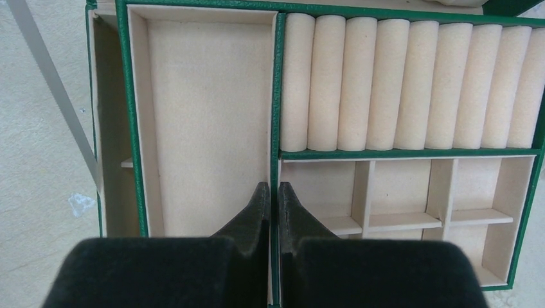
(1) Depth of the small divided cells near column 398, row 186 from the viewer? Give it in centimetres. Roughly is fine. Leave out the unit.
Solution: 16
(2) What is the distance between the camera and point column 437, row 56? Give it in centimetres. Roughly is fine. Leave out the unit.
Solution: 14
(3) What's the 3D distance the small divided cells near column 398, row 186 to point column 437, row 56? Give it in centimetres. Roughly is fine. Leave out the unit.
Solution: 7
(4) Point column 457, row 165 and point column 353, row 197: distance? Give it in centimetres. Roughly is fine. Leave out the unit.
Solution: 6
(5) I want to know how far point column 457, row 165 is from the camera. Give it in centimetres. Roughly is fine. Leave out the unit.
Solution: 15
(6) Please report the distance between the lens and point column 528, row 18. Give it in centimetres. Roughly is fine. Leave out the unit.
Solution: 13
